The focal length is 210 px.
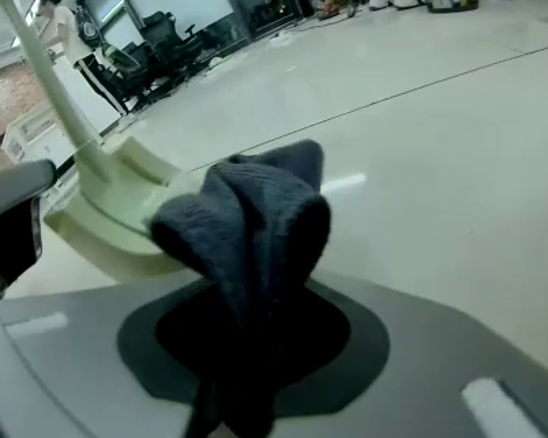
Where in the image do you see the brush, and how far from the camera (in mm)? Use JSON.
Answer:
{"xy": [104, 193], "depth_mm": 129}

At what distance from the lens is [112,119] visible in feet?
10.438

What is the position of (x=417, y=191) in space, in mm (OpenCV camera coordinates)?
(102, -14, 131)

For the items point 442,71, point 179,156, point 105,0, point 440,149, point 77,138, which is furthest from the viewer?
point 105,0

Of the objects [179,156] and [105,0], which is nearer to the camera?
[179,156]

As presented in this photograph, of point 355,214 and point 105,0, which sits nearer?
point 355,214

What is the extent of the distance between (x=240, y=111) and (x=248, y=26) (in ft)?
10.553

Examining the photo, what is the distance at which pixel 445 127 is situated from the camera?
0.146 metres

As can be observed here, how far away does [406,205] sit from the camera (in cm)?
13.0

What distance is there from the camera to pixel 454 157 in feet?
0.420

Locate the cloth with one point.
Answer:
(250,217)

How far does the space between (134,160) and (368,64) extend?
396 mm

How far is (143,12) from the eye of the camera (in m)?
1.893

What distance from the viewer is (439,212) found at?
0.116 metres

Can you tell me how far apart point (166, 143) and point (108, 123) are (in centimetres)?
455.7

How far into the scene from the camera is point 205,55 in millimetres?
2581

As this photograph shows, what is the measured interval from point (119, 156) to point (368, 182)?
0.685ft

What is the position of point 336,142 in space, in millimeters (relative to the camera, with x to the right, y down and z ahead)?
(66, -77, 201)

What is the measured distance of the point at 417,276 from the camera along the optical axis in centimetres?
10.5
